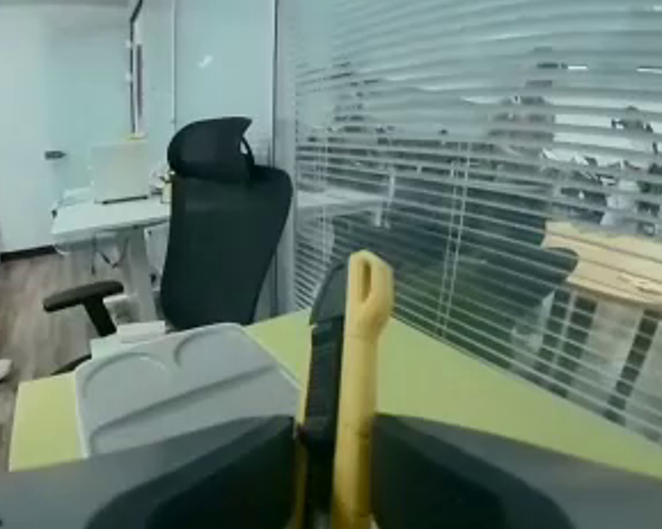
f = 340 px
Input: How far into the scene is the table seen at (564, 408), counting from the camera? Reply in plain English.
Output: The camera is separated from the table seen at (564, 408) by 39.0 centimetres.
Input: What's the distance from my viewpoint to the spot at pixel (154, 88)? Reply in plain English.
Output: The distance between the lens and the spot at pixel (154, 88) is 196.6 centimetres.
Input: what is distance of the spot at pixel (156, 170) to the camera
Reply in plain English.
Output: In this image, the depth of the spot at pixel (156, 170) is roughly 142.6 centimetres.
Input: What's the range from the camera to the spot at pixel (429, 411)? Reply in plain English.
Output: The camera is separated from the spot at pixel (429, 411) by 40.0 centimetres.
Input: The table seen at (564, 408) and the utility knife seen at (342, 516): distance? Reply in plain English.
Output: The distance separating the table seen at (564, 408) and the utility knife seen at (342, 516) is roughly 44.0 centimetres.
